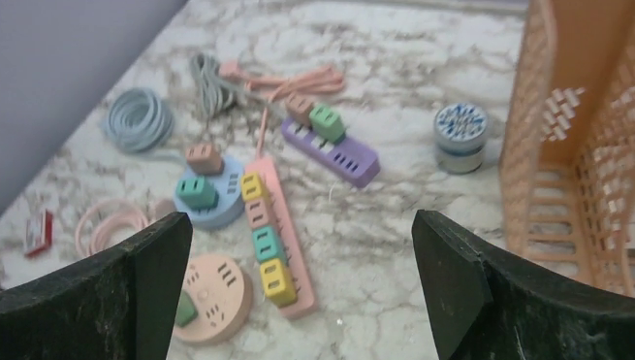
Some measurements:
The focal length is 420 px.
Input: Range to the point at (238, 183)? Report lengths in centimetres.
Output: 59.0 centimeters
Input: Range to the point at (613, 261)? Report lengths in centimetres.
Output: 38.7 centimeters
Input: Range to the point at (34, 57)? Report lengths in centimetres.
Output: 73.7 centimeters
Input: Range to the point at (379, 13)? Report lengths in centimetres.
Output: 75.9 centimeters
Input: Range to the point at (508, 195)? Report lengths in centimetres.
Output: 46.6 centimeters
